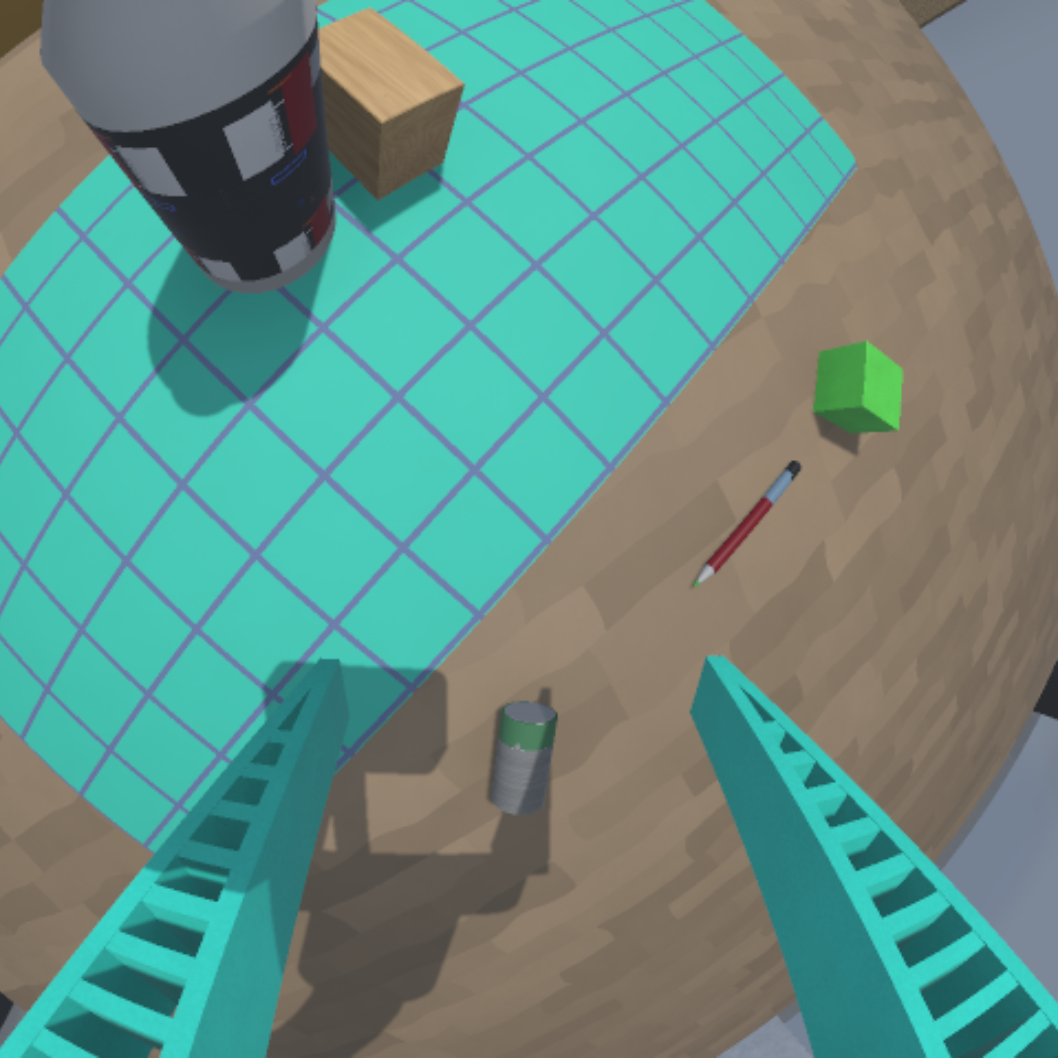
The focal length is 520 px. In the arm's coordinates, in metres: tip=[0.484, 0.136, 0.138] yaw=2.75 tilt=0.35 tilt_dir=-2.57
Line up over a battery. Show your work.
Battery: at (523, 757)
Where the gripper would land: (451, 588)
Gap right in the image ≈ 0.027 m
Gap up in the image ≈ -0.074 m
Image right, in the arm's axes = (cos(yaw), sin(yaw)) = (cos(2.75), sin(2.75)) = (-0.924, 0.382)
Image up, in the arm's axes = (-sin(yaw), cos(yaw)) = (-0.382, -0.924)
Move = gap right × image right + gap up × image up = 0.027 × (-0.924, 0.382) + (-0.074) × (-0.382, -0.924) = (0.003, 0.079) m
New position = tip + move = (0.484, 0.136) + (0.003, 0.079) = (0.487, 0.215) m
Distance to move = √(0.003² + 0.079²) = 0.079 m
Lined up before moving (within 0.02 m)? 0.079 ≥ 0.02, so no
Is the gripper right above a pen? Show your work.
Pen: at (750, 521)
Where the gripper would land: (451, 588)
Gap right in the image ≈ 0.157 m
Gap up in the image ≈ 0.028 m
Image right, in the arm's axes = (cos(yaw), sin(yaw)) = (cos(2.75), sin(2.75)) = (-0.924, 0.382)
Image up, in the arm's axes = (-sin(yaw), cos(yaw)) = (-0.382, -0.924)
Move = gap right × image right + gap up × image up = 0.157 × (-0.924, 0.382) + 0.028 × (-0.382, -0.924) = (-0.156, 0.034) m
New position = tip + move = (0.484, 0.136) + (-0.156, 0.034) = (0.328, 0.170) m
Distance to move = √((-0.156)² + 0.034²) = 0.160 m
Lined up (within 0.02 m)? 0.160 ≥ 0.02, so no
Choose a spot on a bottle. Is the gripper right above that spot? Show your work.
Bottle: at (208, 122)
Where the gripper would land: (451, 588)
Gap right in the image ≈ -0.076 m
Gap up in the image ≈ 0.133 m
Image right, in the arm's axes = (cos(yaw), sin(yaw)) = (cos(2.75), sin(2.75)) = (-0.924, 0.382)
Image up, in the arm's axes = (-sin(yaw), cos(yaw)) = (-0.382, -0.924)
Move = gap right × image right + gap up × image up = -0.076 × (-0.924, 0.382) + 0.133 × (-0.382, -0.924) = (0.019, -0.152) m
New position = tip + move = (0.484, 0.136) + (0.019, -0.152) = (0.503, -0.016) m
Distance to move = √(0.019² + (-0.152)²) = 0.153 m
Lined up (within 0.02 m)? 0.153 ≥ 0.02, so no
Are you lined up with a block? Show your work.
Block: at (384, 102)
Where the gripper would land: (451, 588)
Gap right in the image ≈ -0.036 m
Gap up in the image ≈ 0.187 m
Image right, in the arm's axes = (cos(yaw), sin(yaw)) = (cos(2.75), sin(2.75)) = (-0.924, 0.382)
Image up, in the arm's axes = (-sin(yaw), cos(yaw)) = (-0.382, -0.924)
Move = gap right × image right + gap up × image up = -0.036 × (-0.924, 0.382) + 0.187 × (-0.382, -0.924) = (-0.038, -0.187) m
New position = tip + move = (0.484, 0.136) + (-0.038, -0.187) = (0.446, -0.051) m
Distance to move = √((-0.038)² + (-0.187)²) = 0.191 m
Lined up (within 0.02 m)? 0.191 ≥ 0.02, so no
